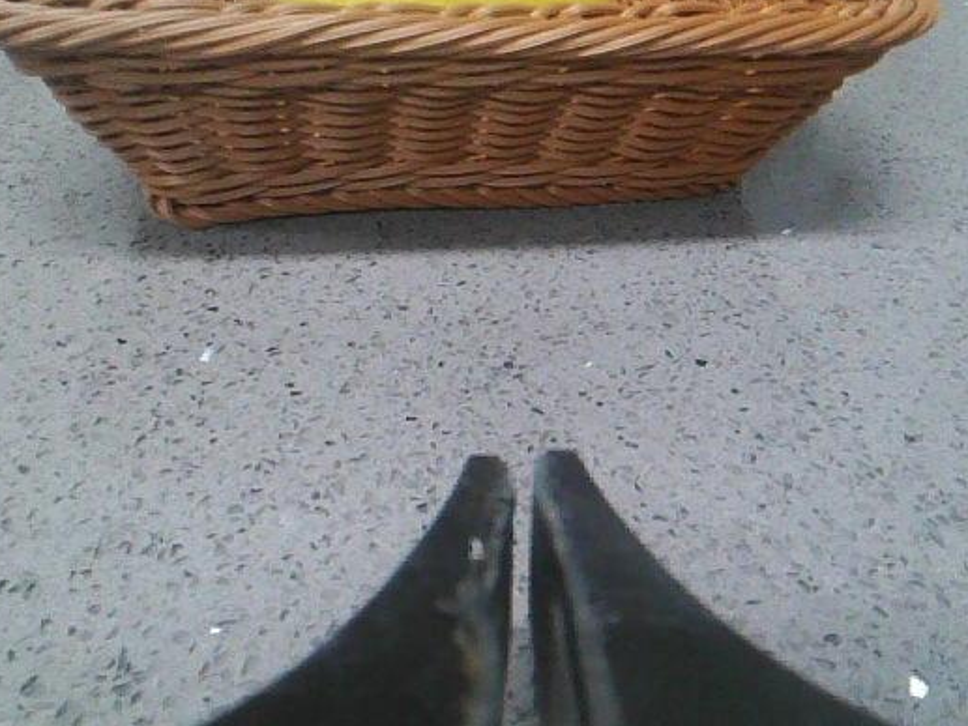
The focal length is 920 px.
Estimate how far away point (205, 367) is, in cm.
20.5
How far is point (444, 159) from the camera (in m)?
0.247
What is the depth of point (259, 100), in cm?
21.6
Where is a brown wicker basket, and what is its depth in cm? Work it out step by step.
Location: (444, 105)
Endpoints: (12, 58), (877, 58)
Apparent size = 877 - 12 = 865 px
Actual size ≈ 20.1 cm
Distance from the camera = focal length × actual size / apparent size = 920 × 20.1 / 865 = 21.4 cm
